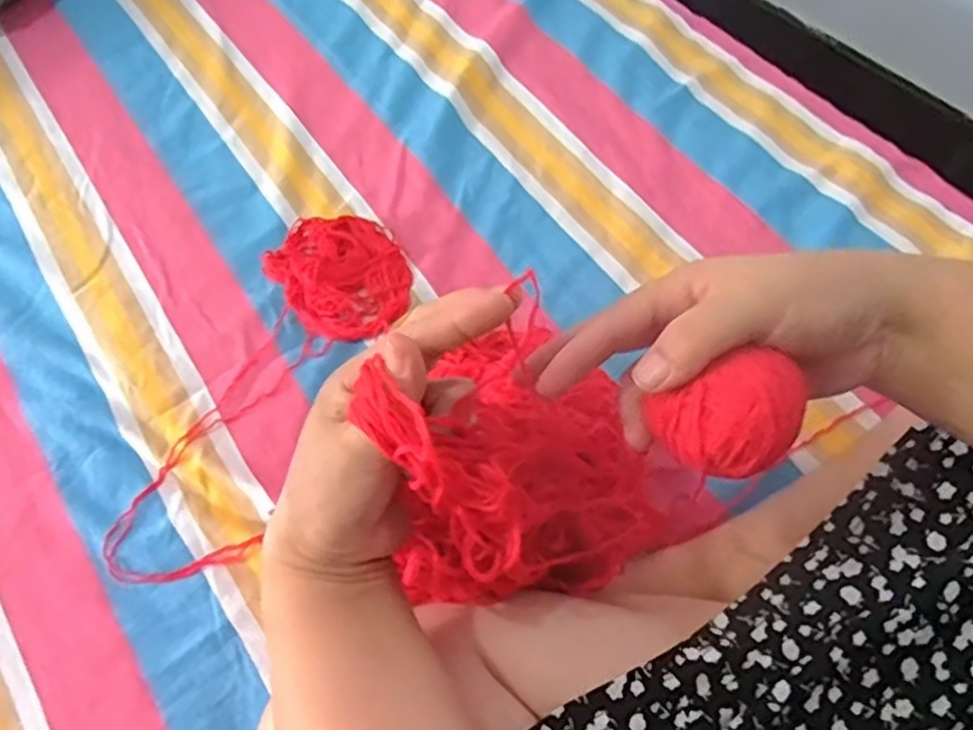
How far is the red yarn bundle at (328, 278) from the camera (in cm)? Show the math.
Edge pixels: (264, 274), (412, 274)
Actual span ≈ 12.8 cm
Apparent span = 412 − 264 = 148 px
Focal length ≈ 700 px
Depth = focal length × actual span / apparent span = 700 × 12.8 / 148 = 60.5 cm
